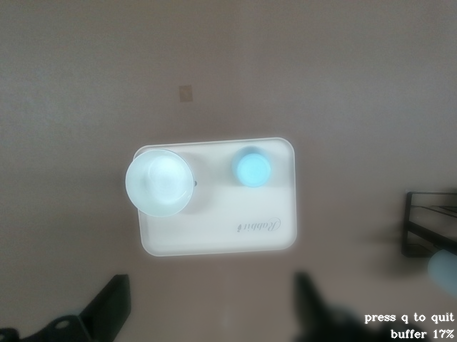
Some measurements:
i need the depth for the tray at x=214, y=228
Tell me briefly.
Looks like 548 millimetres.

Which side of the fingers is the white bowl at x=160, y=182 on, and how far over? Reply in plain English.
121 millimetres to the left to line up with the white bowl at x=160, y=182.

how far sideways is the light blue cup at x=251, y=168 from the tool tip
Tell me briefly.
Around 42 millimetres to the right.

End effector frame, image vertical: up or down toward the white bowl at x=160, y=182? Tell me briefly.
Camera frame says up.

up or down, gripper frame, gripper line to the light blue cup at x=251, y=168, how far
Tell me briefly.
48 millimetres up in the wrist view.

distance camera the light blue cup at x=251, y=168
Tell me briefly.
423 millimetres from the camera.

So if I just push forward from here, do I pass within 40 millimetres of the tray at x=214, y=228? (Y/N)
N.

